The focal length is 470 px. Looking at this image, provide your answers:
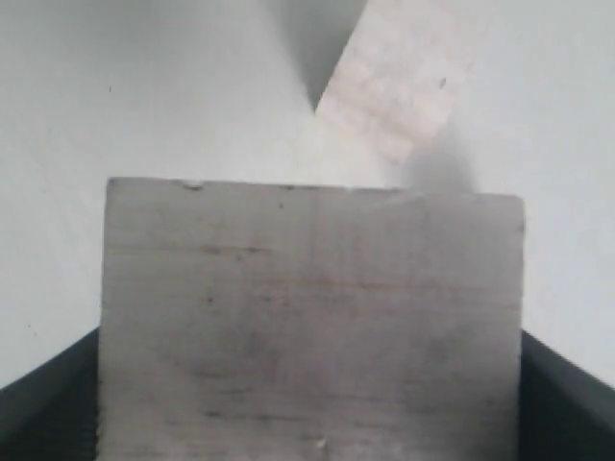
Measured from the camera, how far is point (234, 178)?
0.910 feet

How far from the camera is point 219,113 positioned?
27.9 centimetres

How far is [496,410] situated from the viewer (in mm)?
75

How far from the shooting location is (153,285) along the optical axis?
75mm

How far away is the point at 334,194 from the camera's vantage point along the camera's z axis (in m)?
0.076

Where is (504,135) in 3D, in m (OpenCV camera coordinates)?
(0.124, -0.048, 0.298)

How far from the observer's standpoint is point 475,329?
7.5cm

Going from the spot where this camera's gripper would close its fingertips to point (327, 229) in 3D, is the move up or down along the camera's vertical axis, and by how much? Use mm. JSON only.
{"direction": "up", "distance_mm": 29}

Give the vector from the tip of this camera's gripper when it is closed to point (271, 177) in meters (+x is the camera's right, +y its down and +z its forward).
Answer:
(-0.020, -0.053, 0.160)

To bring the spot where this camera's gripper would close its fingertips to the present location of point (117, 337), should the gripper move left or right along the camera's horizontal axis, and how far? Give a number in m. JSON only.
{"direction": "left", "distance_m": 0.029}

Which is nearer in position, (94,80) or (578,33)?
(94,80)

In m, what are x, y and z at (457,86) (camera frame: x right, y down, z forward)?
(0.073, -0.060, 0.229)

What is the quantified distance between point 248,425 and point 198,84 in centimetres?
24.0

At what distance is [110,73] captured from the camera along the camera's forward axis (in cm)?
27.2

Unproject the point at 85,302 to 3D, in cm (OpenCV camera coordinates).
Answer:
(-12.1, 4.9, 26.2)

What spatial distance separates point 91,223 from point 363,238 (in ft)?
0.754

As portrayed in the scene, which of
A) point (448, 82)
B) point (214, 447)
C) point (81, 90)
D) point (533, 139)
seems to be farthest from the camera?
point (533, 139)

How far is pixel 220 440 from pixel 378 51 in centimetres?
19.8

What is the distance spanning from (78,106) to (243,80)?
9.4cm

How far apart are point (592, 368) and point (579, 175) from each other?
0.395 ft

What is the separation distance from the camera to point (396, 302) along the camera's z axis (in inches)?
2.93

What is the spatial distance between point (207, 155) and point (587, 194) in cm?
23.8

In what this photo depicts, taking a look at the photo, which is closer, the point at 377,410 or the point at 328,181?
the point at 377,410

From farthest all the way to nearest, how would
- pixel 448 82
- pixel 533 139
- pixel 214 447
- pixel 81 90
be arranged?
pixel 533 139, pixel 81 90, pixel 448 82, pixel 214 447

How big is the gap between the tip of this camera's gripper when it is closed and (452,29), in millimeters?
176

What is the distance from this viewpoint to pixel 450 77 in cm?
22.8

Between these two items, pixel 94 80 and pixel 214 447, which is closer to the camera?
pixel 214 447
